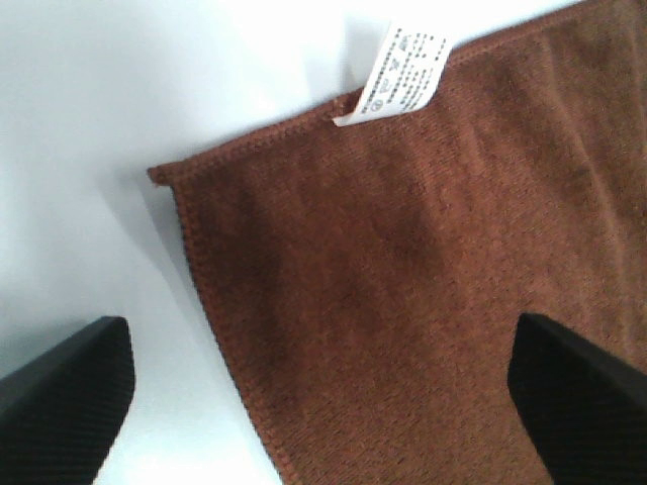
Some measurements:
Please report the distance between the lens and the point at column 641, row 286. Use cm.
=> 20.1 centimeters
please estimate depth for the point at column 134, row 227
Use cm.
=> 12.5 centimeters
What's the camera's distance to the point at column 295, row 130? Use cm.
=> 14.0 centimeters
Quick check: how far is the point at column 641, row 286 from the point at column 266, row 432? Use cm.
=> 15.9 centimeters
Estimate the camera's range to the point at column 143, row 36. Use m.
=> 0.124 meters
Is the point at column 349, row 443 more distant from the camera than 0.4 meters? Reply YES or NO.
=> NO
